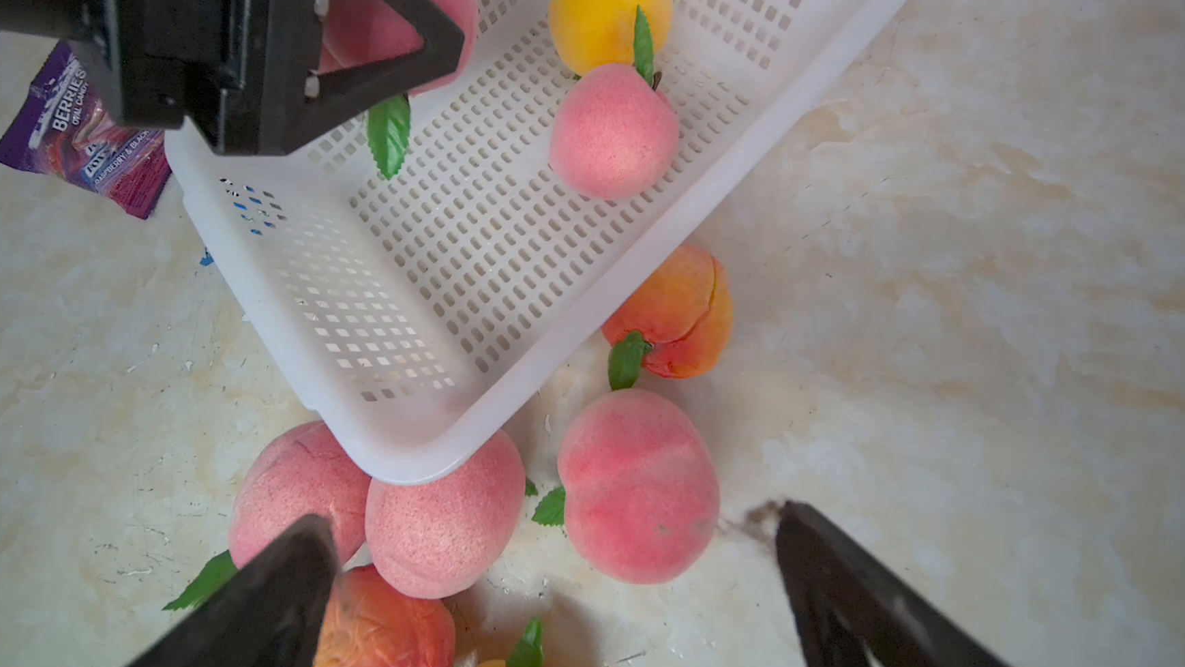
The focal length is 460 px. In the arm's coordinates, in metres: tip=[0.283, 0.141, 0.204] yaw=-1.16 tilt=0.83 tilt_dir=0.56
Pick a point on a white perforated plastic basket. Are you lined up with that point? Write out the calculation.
White perforated plastic basket: pixel (421, 290)
Going straight down, the gripper lands at: (600, 495)
Error right in the picture ≈ -0.126 m
Error up in the picture ≈ 0.116 m
Picture right, in the arm's axes = (cos(yaw), sin(yaw)) = (cos(-1.16), sin(-1.16)) = (0.399, -0.917)
Picture up, in the arm's axes = (-sin(yaw), cos(yaw)) = (0.917, 0.399)
Move = error right × picture right + error up × picture up = -0.126 × (0.399, -0.917) + 0.116 × (0.917, 0.399) = (0.056, 0.162) m
New position = tip + move = (0.283, 0.141) + (0.056, 0.162) = (0.339, 0.303) m
Length of the move = √(0.056² + 0.162²) = 0.171 m
Lined up (within 0.02 m)? 0.171 ≥ 0.02, so no
